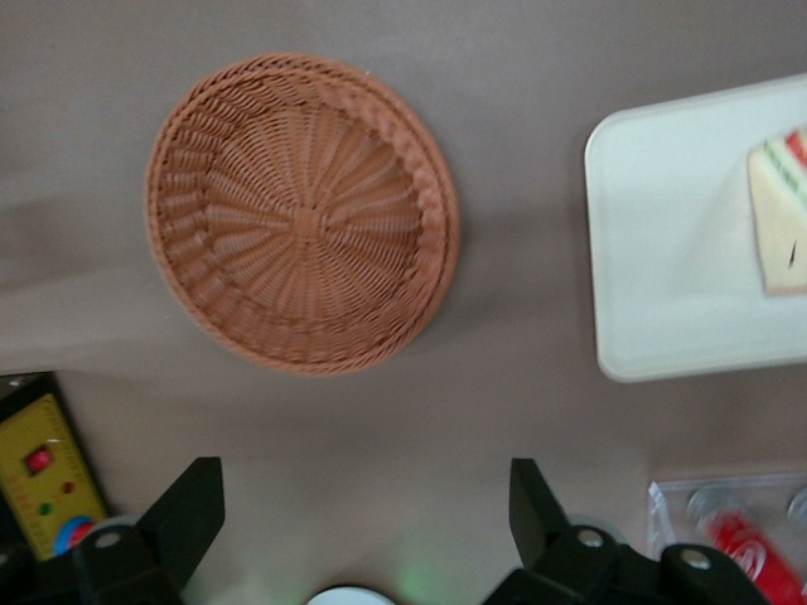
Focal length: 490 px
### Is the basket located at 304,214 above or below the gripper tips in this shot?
above

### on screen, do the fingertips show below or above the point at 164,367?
below

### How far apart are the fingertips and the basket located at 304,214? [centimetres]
35.8

